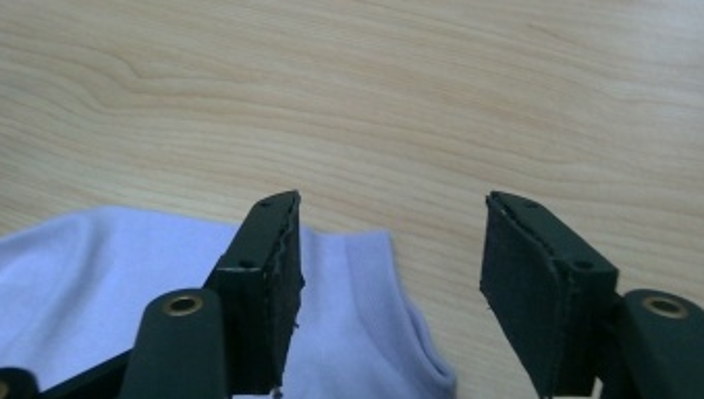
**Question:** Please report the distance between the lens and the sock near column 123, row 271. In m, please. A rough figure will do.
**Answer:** roughly 0.17 m

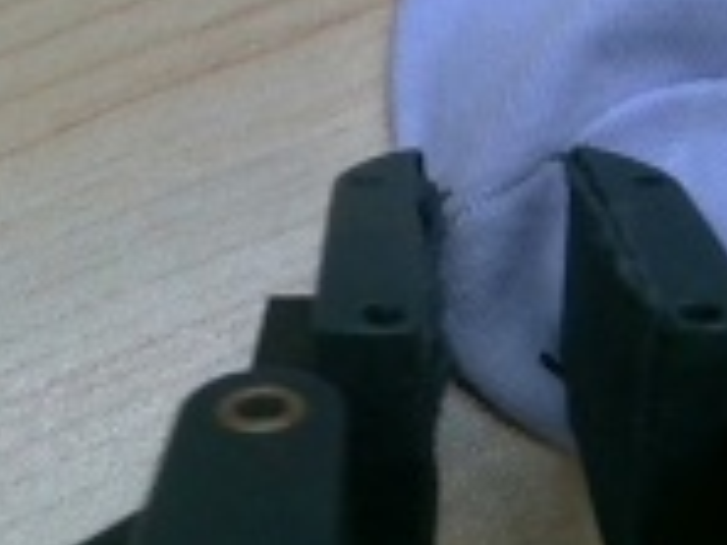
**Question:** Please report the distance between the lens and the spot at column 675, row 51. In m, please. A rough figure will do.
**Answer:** roughly 0.10 m

